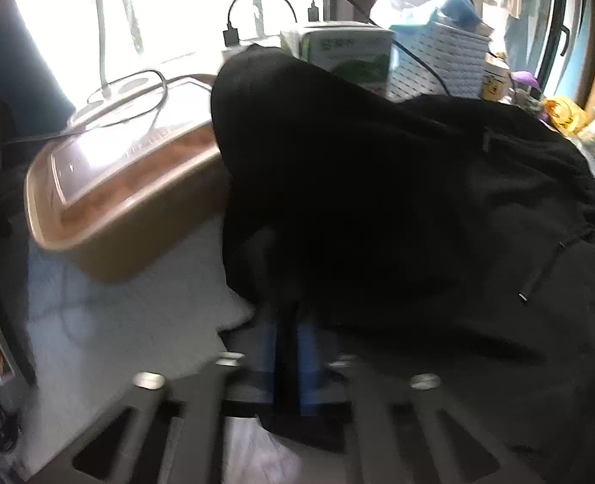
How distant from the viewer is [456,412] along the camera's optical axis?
0.051 metres

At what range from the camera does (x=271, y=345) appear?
0.290 feet

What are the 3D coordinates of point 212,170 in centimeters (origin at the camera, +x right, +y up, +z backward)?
(-4.3, 3.6, -12.5)

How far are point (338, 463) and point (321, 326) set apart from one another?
0.072 meters

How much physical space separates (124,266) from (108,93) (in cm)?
15.8

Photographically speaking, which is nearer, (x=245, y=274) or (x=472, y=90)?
(x=245, y=274)

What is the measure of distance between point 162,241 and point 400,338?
0.449 ft

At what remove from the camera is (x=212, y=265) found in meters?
0.150

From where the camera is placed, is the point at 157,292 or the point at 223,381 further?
the point at 157,292

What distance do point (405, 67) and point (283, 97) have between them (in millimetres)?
199

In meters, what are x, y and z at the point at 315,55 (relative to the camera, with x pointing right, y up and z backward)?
(0.010, 0.098, -0.113)

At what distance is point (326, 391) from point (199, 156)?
0.118 meters

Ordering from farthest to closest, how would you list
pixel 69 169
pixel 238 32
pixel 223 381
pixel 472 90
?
pixel 472 90, pixel 238 32, pixel 69 169, pixel 223 381

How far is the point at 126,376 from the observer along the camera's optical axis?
108mm

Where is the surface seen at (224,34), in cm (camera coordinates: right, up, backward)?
(-5.8, 17.1, -16.1)

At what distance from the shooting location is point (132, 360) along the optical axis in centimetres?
11.4

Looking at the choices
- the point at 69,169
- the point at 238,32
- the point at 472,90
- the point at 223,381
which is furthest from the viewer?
the point at 472,90

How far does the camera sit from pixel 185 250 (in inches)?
6.07

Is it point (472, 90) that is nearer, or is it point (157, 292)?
point (157, 292)

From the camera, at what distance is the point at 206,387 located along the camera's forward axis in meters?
0.065

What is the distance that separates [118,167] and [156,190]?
31 millimetres

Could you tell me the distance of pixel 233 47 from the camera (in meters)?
0.168

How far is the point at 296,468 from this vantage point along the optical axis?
89 mm
